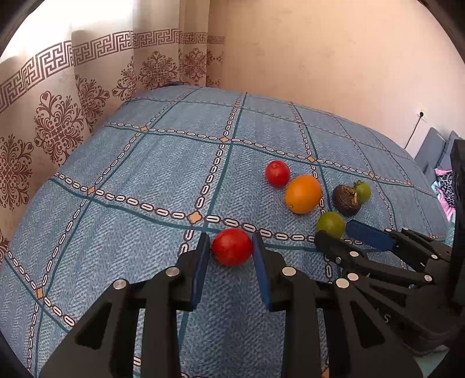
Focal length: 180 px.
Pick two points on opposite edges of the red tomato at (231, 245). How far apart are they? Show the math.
Actual span ≈ 2.6 cm
Edge pixels: (230, 228), (233, 266)
Span in pixels = √((233 − 230)² + (266 − 228)²) = 38 px
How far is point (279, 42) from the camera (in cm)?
71.4
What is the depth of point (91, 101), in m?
0.27
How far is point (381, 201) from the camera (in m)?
0.19
